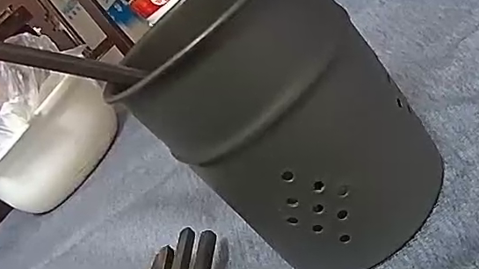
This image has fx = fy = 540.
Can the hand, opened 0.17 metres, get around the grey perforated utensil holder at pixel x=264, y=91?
Yes

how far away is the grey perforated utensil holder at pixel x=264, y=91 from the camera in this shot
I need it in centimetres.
Roughly 14.9 centimetres

